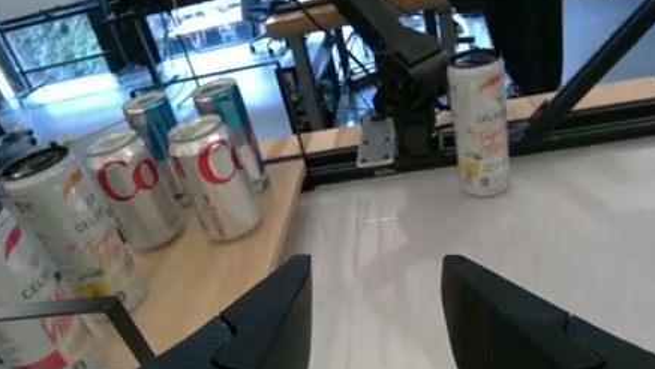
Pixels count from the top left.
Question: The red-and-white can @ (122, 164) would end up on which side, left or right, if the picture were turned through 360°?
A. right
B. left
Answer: B. left

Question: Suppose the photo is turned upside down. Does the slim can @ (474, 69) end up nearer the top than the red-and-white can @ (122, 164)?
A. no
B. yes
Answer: A. no

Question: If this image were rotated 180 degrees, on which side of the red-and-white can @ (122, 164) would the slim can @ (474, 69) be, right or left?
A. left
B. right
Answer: A. left

